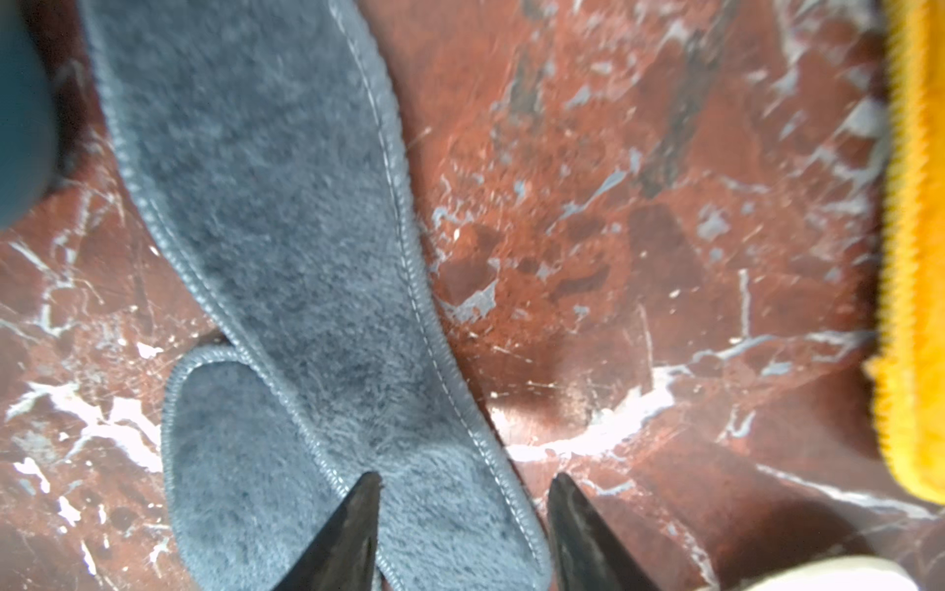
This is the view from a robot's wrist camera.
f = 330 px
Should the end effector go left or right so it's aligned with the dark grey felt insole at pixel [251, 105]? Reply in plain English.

With respect to the fingers, the dark grey felt insole at pixel [251, 105] is located on the left.

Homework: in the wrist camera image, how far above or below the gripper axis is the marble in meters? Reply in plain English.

In the gripper frame, the vertical correction needed to align with the marble is 0.081 m up.

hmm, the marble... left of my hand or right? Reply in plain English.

From the hand's current position, the marble is to the right.

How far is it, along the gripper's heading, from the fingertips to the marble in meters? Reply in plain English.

The approach depth from the fingertips to the marble is about 0.035 m.

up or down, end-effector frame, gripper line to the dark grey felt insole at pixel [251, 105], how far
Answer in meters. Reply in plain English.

From the hand camera's perspective, the dark grey felt insole at pixel [251, 105] is offset from the gripper centerline by 0.091 m up.

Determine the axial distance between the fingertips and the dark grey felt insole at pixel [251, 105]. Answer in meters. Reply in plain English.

The gripper's remaining advance to be level with the dark grey felt insole at pixel [251, 105] is 0.043 m.

